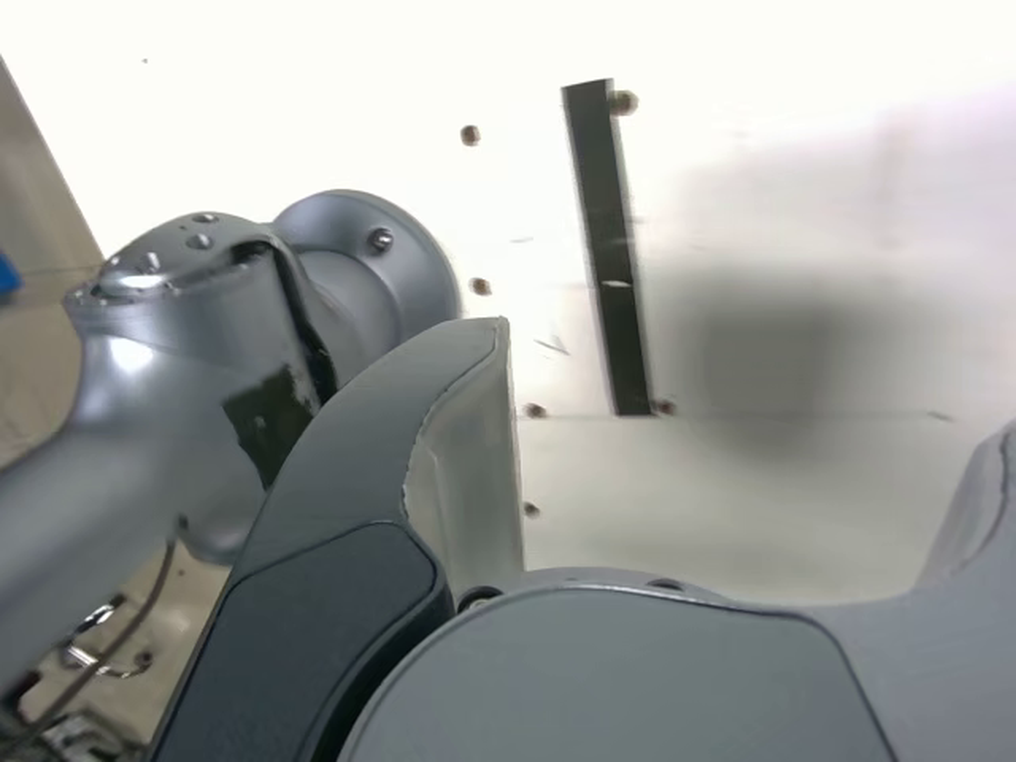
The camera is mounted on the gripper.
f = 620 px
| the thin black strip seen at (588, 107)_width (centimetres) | 2 |
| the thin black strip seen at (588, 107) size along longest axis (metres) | 0.15 |
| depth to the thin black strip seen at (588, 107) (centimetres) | 24 |
